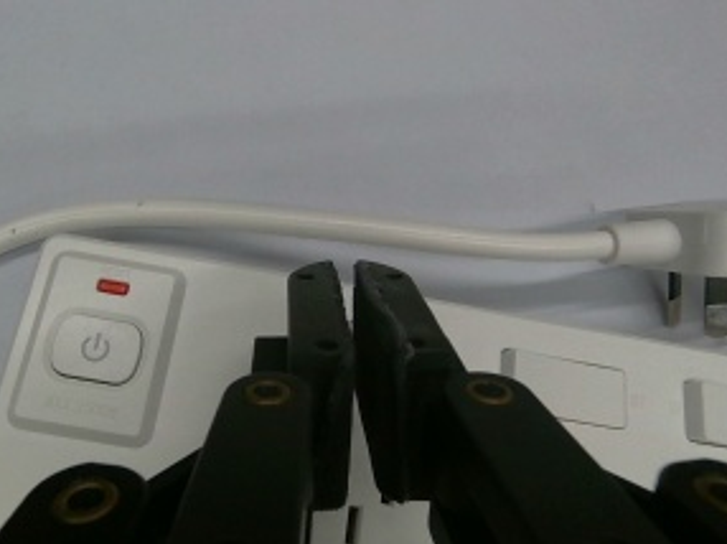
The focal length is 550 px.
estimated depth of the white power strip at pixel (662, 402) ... 125mm
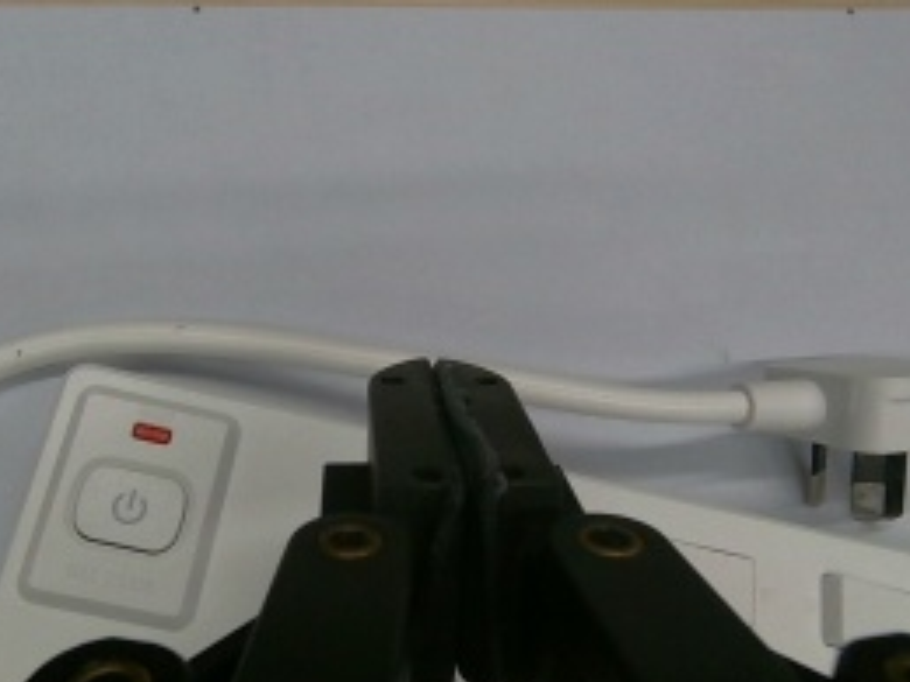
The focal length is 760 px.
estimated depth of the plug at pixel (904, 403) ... 152mm
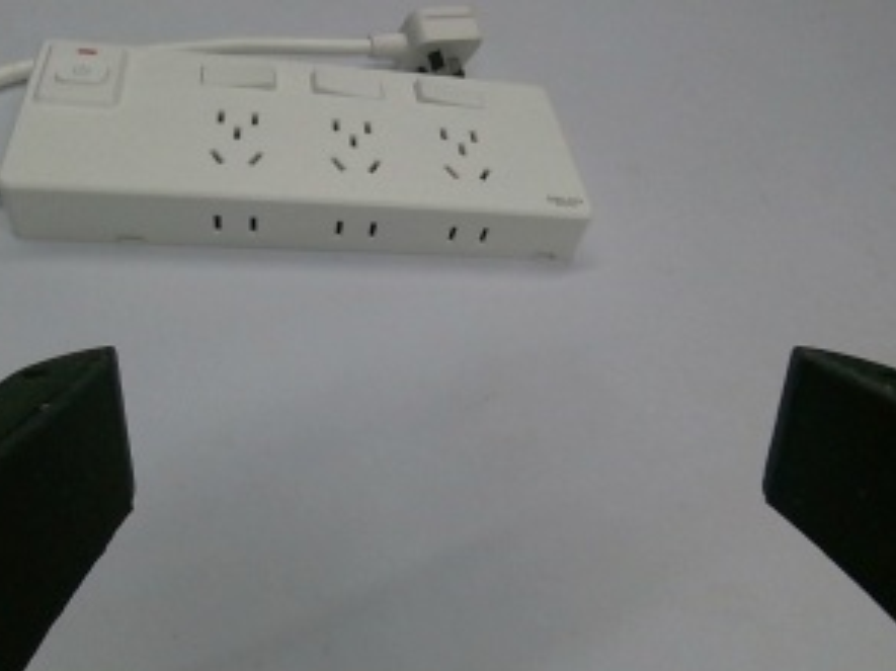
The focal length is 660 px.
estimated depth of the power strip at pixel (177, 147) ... 236mm
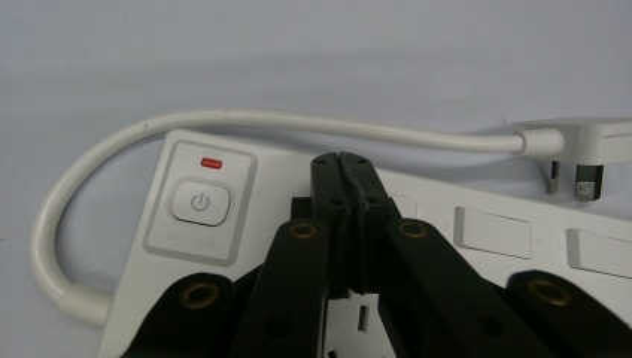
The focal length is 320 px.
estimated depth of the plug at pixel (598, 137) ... 121mm
